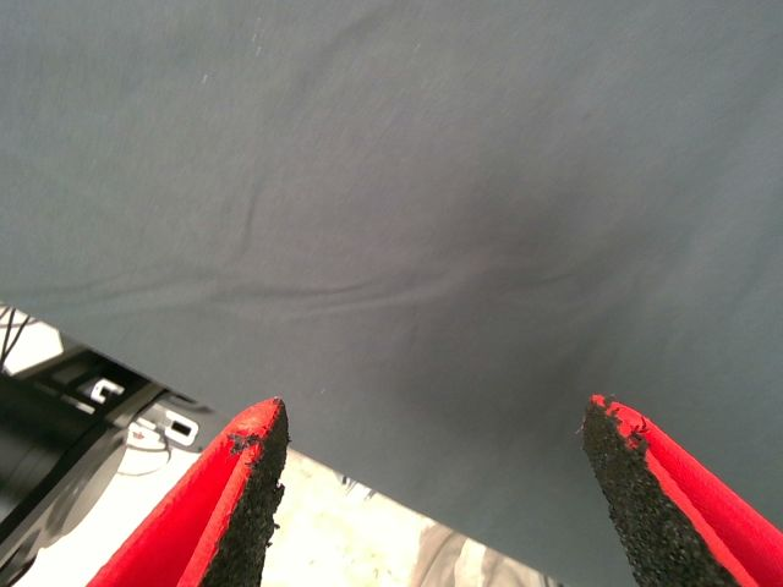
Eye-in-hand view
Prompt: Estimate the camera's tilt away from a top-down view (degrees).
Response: approx. 22°

